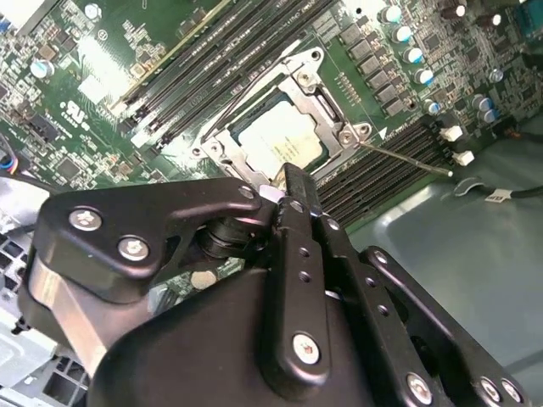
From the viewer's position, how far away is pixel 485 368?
85mm

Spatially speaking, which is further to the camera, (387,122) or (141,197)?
(387,122)

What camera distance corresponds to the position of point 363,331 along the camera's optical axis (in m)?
0.078

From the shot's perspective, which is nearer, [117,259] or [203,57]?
[117,259]

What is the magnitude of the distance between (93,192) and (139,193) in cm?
1.1

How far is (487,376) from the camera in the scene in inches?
3.24

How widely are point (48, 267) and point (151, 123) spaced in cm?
15.4

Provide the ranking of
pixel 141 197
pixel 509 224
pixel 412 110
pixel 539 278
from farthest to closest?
1. pixel 412 110
2. pixel 509 224
3. pixel 539 278
4. pixel 141 197

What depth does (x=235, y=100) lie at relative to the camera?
206 millimetres

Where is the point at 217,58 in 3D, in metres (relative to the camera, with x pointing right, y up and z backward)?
(-0.031, 0.083, -0.194)

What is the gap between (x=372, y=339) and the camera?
7.4 centimetres

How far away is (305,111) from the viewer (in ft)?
0.675

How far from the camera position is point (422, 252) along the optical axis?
20.7 centimetres

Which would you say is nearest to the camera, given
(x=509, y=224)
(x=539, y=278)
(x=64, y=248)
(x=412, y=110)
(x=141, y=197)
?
(x=64, y=248)

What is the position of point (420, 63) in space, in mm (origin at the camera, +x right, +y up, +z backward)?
(91, 84, -202)

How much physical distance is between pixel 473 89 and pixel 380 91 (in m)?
0.063

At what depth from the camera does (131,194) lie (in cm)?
8.4

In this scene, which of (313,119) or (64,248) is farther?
(313,119)

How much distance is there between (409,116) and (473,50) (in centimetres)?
5.1

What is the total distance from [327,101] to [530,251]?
13.5 cm

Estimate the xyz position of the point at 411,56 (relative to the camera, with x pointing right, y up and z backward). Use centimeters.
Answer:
(8.2, 8.4, -19.2)

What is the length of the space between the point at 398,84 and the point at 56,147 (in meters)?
0.222

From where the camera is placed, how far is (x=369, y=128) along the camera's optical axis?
0.219 m
